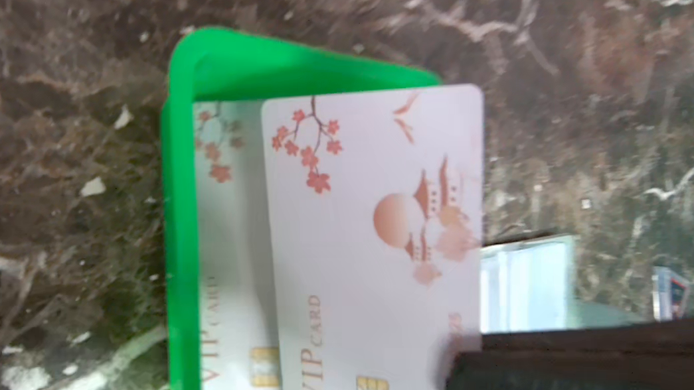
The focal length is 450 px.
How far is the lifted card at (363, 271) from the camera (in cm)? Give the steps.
Actual span ≈ 5.4 cm
Opposite edges: (273, 272), (479, 270)
Span in pixels = √((479 - 273)² + (272 - 270)²) = 206 px
Depth = focal length × actual span / span in pixels = 450 × 5.4 / 206 = 11.8 cm
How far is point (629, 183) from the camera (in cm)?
36.1
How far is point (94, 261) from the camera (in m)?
0.128
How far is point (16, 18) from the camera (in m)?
0.115
